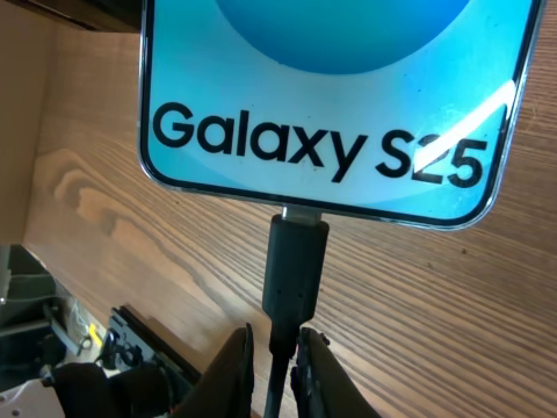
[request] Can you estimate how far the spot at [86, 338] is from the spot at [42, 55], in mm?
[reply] Roughly 1988 mm.
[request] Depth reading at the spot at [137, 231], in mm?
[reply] Roughly 537 mm.
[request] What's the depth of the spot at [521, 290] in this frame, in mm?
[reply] Roughly 263 mm.
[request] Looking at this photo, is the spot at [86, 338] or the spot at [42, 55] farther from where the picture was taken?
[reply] The spot at [86, 338].
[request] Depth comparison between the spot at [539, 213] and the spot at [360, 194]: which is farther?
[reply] The spot at [539, 213].
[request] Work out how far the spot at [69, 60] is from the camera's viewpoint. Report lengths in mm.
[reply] Roughly 681 mm.
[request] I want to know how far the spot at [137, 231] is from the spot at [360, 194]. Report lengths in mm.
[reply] Roughly 515 mm.
